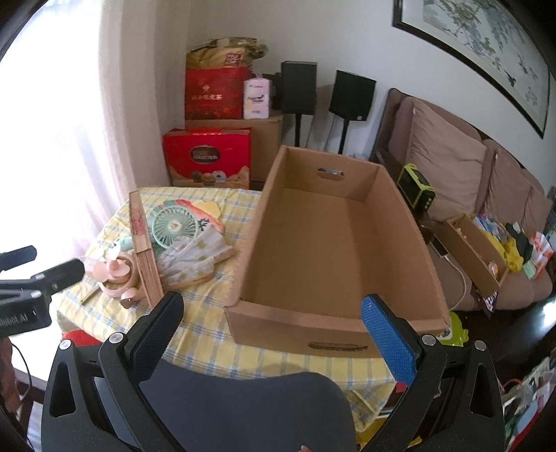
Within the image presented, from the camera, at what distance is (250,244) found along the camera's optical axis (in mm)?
242

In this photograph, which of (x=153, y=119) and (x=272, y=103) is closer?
(x=153, y=119)

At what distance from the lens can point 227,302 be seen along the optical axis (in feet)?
0.610

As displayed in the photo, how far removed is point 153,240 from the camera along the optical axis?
13.85 inches

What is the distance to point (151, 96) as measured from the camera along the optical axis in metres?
0.441

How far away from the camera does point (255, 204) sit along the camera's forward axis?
46.6 cm

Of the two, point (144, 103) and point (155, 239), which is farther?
point (144, 103)

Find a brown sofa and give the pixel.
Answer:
(486, 181)

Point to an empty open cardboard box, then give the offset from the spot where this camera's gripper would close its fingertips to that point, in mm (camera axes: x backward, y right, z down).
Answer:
(333, 250), offset (-250, 108, 1)

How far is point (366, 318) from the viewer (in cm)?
9.3

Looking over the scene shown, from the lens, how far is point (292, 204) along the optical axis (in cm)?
47.1

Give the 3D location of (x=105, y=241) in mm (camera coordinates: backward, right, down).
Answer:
(-349, -353, 23)

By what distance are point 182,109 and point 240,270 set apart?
0.761m

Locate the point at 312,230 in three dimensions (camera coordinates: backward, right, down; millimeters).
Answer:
(-415, 77, 0)

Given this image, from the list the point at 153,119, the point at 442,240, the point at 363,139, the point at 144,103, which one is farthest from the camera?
the point at 363,139

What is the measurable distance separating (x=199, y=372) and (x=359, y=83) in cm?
106.1

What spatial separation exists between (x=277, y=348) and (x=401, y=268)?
0.212 meters

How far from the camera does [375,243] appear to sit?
1.294ft

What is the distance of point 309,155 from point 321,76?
2.408 ft
